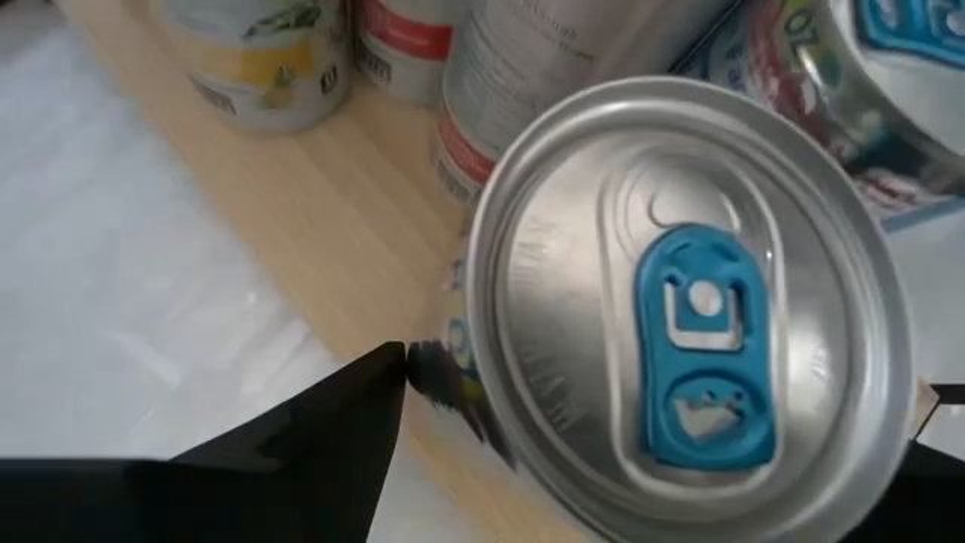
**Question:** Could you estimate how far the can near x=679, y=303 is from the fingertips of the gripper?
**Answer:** 55 mm.

